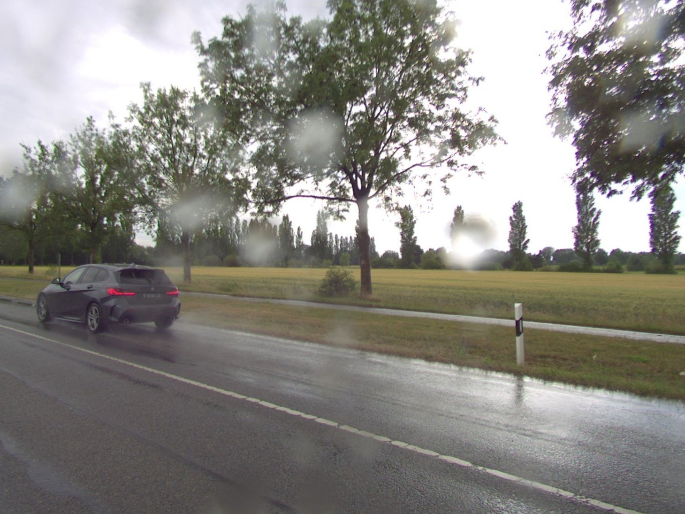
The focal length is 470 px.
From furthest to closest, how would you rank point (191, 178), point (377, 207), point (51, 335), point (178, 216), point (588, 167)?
point (178, 216)
point (191, 178)
point (377, 207)
point (588, 167)
point (51, 335)

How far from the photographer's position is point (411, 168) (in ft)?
69.3

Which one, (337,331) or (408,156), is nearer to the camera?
(337,331)

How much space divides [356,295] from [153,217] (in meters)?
14.6

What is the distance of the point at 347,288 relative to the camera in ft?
70.4

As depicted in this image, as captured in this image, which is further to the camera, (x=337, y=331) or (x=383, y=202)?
(x=383, y=202)

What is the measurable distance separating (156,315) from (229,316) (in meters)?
5.82

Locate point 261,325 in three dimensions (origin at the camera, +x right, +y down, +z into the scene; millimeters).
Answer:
(-2136, 1747, 12146)

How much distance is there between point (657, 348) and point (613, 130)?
5323 mm

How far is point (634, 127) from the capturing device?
11473 millimetres

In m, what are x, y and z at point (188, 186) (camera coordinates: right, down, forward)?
(-8.95, -3.97, 26.42)

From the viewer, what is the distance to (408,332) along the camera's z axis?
11.1 m

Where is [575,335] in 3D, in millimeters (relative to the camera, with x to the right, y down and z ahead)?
(5082, 1667, 10822)

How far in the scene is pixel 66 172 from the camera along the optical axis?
33.1 metres

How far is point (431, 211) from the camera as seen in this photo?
895 inches

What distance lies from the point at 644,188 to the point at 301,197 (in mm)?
12762

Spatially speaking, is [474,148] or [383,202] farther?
[383,202]

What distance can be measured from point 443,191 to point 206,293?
1623 cm

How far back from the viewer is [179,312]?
8.55m

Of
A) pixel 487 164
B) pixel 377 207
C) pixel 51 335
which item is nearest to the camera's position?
pixel 51 335

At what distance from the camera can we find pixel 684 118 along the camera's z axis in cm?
991

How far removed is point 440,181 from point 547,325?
1014 centimetres

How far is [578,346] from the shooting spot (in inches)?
379
